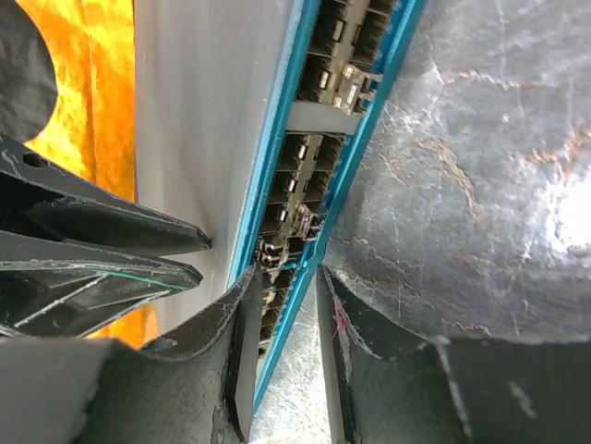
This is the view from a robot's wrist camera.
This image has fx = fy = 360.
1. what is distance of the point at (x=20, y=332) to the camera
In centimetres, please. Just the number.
15.7
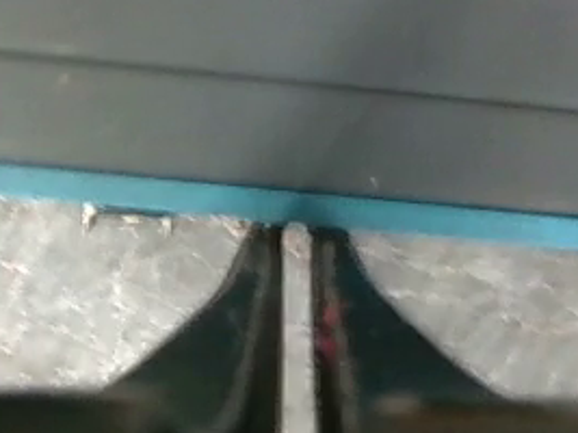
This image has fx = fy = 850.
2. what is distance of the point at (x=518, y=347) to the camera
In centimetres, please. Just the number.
17.9
